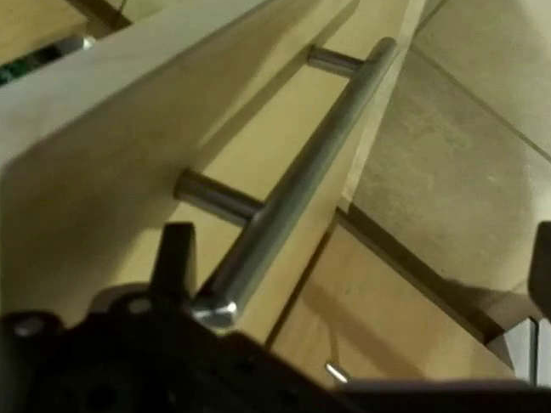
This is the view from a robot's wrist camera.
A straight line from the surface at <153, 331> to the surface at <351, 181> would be 0.82 m long.
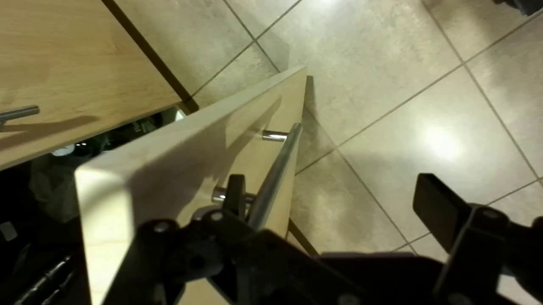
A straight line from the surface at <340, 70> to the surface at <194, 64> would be 0.38 m long.
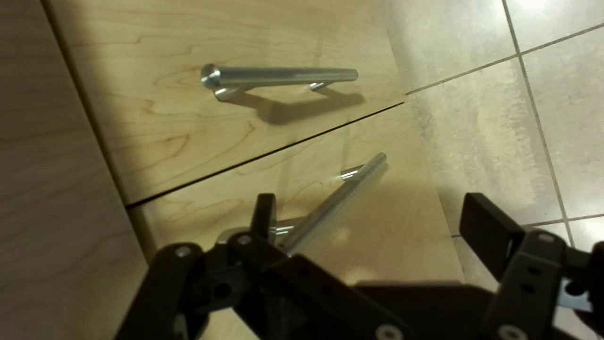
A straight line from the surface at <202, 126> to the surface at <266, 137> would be 0.06 m long.
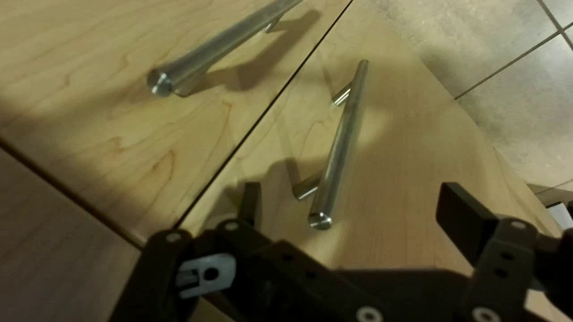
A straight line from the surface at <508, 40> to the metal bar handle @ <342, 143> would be 0.68 m long.
